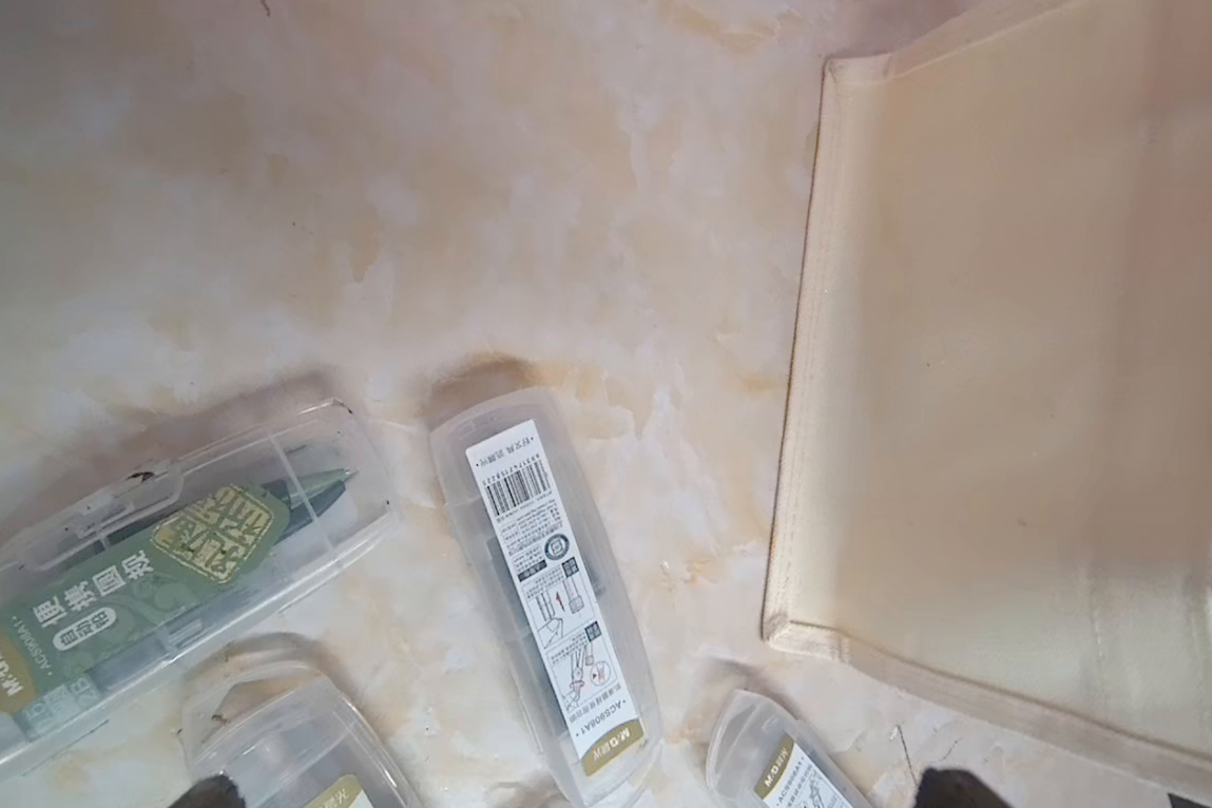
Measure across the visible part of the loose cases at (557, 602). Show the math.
Physical size ≈ 4.6 cm
Edge pixels: (496, 626), (621, 578)
Apparent size = √((621 - 496)² + (626 - 578)²) = 134 px
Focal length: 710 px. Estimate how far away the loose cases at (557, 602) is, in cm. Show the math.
Depth = focal length × physical size / apparent size = 710 × 4.6 / 134 = 24.4 cm
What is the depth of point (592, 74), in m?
0.254
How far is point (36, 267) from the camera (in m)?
0.180
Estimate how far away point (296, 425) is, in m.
0.194
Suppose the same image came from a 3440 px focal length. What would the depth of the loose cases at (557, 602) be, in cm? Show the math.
Depth = focal length × physical size / apparent size = 3440 × 4.6 / 134 = 118.1 cm
